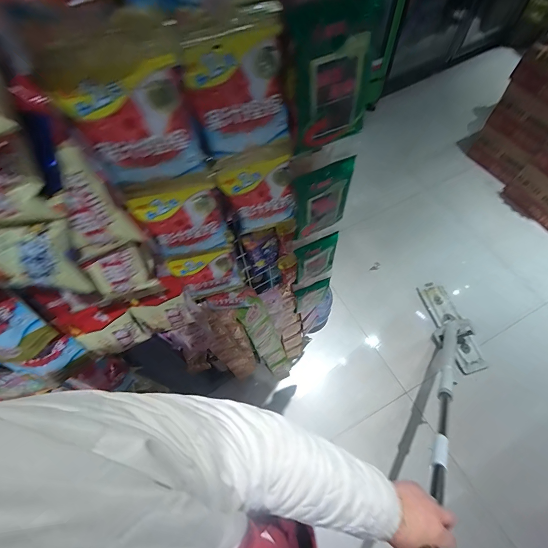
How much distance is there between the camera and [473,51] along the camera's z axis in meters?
2.086

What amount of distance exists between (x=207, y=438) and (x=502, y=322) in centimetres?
156.7

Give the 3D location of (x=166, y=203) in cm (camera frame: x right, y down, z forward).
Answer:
(-12.1, -7.9, 36.2)

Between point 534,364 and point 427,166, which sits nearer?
point 534,364

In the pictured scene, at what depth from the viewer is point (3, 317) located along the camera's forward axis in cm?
38.9

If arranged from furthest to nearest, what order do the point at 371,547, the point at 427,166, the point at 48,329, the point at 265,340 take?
the point at 427,166, the point at 371,547, the point at 265,340, the point at 48,329

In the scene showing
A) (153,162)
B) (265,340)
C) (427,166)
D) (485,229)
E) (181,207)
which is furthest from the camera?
(427,166)

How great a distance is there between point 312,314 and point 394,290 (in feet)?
1.816

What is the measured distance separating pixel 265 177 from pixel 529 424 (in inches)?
57.72

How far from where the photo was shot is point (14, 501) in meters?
0.119

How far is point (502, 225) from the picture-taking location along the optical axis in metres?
1.644

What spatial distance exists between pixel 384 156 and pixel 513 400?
1.350m

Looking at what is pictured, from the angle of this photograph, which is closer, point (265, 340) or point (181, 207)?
point (181, 207)

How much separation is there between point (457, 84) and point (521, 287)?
1.403 m

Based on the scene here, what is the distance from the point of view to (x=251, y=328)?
856 mm

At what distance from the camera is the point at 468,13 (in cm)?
184.8

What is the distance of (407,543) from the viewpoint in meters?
0.435

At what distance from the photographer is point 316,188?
1.350 feet

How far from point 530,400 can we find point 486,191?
1056mm

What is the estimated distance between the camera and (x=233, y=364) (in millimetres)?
1083

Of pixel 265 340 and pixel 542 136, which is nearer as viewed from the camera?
pixel 265 340

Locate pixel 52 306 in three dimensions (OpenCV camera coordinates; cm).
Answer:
(-30.6, 4.5, 44.4)

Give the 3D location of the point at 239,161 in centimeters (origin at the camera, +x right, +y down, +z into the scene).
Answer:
(-4.1, -13.1, 37.6)
